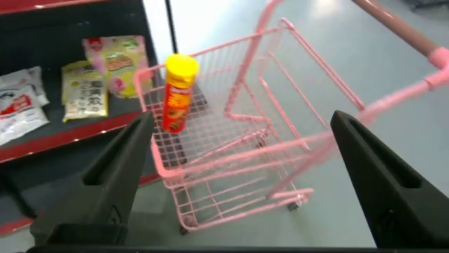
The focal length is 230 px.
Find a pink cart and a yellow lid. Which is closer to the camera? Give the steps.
Pink cart: pixel (229, 147), depth: about 118.1 cm
Yellow lid: pixel (181, 64), depth: about 48.1 cm
Comparison: 48.1 < 118.1
Answer: yellow lid
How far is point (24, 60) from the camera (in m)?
0.80
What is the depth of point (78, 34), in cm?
80.9
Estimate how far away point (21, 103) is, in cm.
72.5
